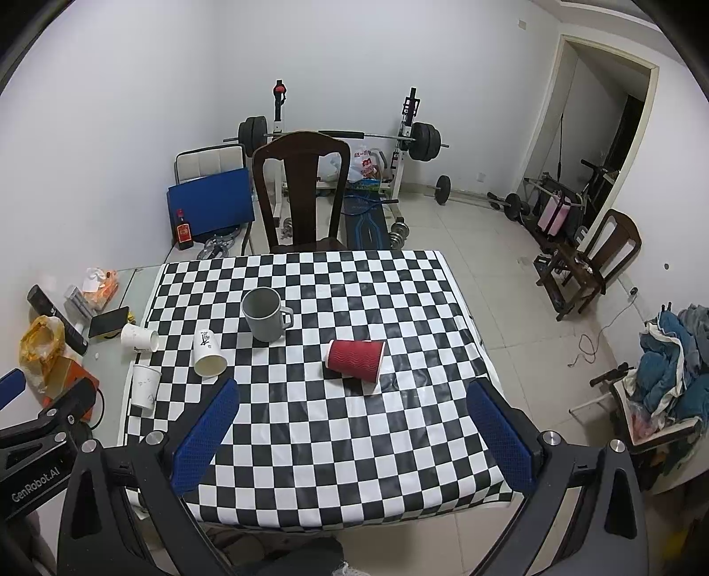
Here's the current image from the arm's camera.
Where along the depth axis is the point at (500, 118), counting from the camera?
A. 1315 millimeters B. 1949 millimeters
B.
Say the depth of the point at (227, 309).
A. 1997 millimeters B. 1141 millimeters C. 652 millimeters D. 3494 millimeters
C.
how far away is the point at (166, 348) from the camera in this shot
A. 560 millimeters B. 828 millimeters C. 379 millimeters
A.
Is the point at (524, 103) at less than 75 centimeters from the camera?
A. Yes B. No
B.
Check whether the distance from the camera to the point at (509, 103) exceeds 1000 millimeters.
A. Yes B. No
A.
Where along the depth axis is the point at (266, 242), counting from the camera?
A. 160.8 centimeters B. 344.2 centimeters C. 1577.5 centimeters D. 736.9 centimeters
A.
